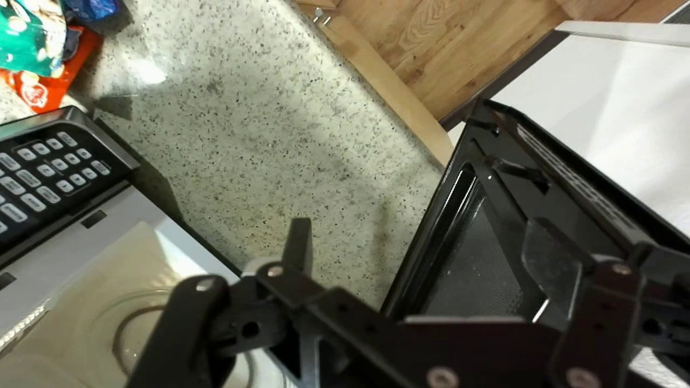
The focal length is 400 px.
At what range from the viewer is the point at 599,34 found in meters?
0.89

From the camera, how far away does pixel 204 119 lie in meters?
0.43

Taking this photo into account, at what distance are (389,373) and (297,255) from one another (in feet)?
0.20

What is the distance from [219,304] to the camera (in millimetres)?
100

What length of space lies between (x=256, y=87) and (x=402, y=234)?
9.11 inches

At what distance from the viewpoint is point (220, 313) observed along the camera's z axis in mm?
102

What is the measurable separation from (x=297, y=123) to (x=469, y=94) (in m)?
0.94

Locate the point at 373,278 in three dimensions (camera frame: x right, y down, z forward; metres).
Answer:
(0.033, 0.104, 0.495)

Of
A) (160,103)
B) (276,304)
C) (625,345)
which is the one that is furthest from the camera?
(160,103)

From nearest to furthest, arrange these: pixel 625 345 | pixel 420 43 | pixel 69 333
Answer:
pixel 625 345 < pixel 69 333 < pixel 420 43

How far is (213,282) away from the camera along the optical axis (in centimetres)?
10.7

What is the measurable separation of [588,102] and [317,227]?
0.57 meters

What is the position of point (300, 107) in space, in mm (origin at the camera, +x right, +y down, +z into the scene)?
(-49, -92, 415)

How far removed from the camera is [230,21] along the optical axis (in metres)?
0.39

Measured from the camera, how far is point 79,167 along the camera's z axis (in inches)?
14.24

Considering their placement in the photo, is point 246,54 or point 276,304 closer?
point 276,304

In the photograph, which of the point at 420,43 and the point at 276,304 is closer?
the point at 276,304

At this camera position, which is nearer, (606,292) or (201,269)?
(606,292)

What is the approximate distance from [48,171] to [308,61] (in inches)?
9.83

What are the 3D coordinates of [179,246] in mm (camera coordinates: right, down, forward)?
(-189, 57, 444)

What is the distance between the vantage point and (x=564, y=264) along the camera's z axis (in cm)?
13.2

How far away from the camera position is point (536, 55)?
109.9 cm

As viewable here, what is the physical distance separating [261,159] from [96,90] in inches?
7.51
